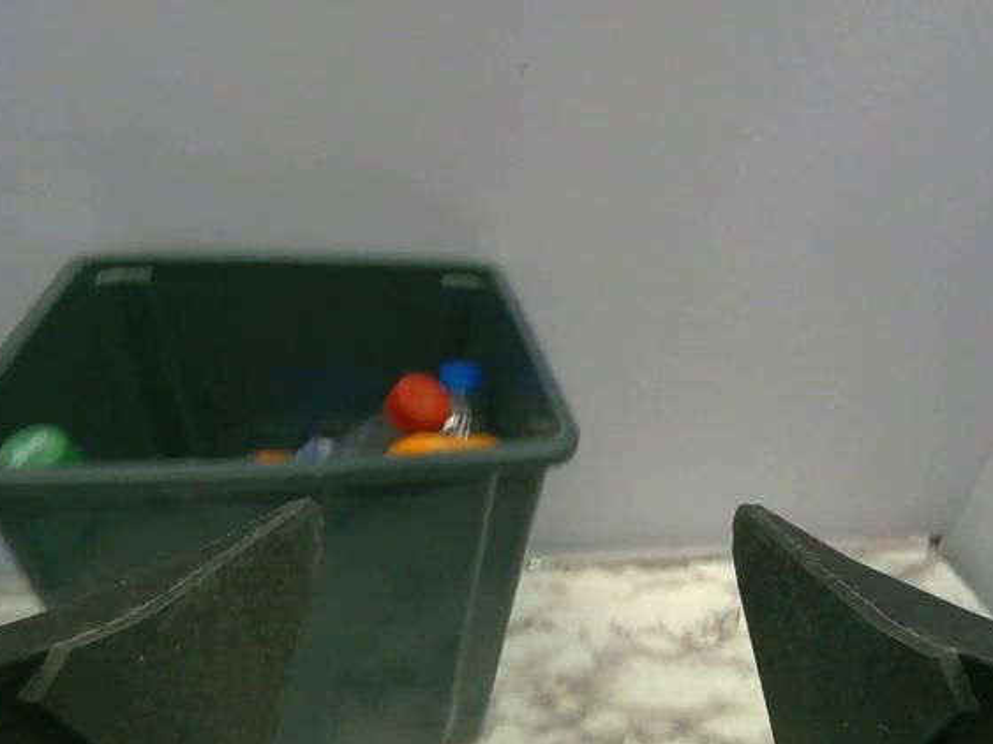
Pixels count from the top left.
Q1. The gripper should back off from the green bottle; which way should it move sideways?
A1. Right

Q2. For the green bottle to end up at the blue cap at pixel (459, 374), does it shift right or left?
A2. Right

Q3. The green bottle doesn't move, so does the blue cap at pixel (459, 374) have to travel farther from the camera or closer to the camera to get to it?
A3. Closer

